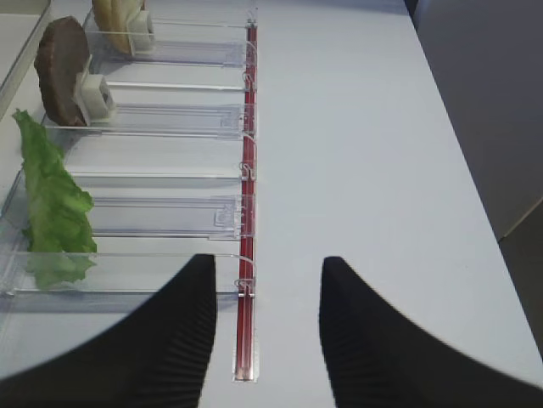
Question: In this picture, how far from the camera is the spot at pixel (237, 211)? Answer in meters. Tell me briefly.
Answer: Roughly 0.342 m from the viewpoint.

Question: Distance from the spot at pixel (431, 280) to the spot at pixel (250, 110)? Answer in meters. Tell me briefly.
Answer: Around 0.227 m.

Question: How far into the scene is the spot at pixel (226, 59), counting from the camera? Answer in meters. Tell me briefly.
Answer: About 0.460 m from the camera.

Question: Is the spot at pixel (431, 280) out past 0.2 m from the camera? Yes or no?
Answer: Yes.

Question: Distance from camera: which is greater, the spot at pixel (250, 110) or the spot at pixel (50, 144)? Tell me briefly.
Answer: the spot at pixel (250, 110)

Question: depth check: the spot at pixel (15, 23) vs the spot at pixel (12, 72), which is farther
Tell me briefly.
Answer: Farther: the spot at pixel (15, 23)

